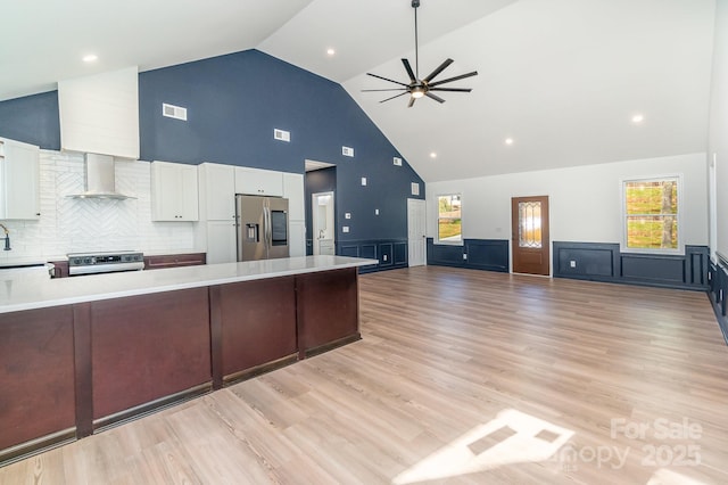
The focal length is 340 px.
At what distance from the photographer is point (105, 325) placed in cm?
207

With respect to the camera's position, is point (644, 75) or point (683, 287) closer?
point (644, 75)

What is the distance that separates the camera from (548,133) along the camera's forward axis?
6.76m

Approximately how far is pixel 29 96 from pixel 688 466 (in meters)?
6.64

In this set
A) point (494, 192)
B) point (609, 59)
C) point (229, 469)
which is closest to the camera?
point (229, 469)

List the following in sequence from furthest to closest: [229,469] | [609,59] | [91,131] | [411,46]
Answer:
1. [411,46]
2. [609,59]
3. [91,131]
4. [229,469]

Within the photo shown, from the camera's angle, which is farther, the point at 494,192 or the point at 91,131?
the point at 494,192

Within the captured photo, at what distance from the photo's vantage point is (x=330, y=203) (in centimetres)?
797

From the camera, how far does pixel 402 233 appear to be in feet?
30.5

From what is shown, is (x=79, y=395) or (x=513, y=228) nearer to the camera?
(x=79, y=395)

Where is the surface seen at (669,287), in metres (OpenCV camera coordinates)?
(5.67, 0.83, 6.23)

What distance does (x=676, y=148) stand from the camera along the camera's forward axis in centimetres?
605

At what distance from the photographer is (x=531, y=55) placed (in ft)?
17.7

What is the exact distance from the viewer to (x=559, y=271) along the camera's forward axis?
25.0ft

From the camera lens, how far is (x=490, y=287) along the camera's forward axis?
6.52 meters

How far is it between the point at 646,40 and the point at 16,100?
26.3 ft

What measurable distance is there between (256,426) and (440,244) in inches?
327

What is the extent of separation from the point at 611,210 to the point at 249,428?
775 centimetres

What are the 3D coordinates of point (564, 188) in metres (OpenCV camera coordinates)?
(4.48, -1.21, 7.50)

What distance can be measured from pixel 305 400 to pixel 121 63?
4484 millimetres

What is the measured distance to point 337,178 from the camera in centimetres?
768

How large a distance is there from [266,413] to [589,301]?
5238mm

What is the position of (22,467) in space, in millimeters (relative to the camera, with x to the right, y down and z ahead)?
(-1765, 1160, 1732)
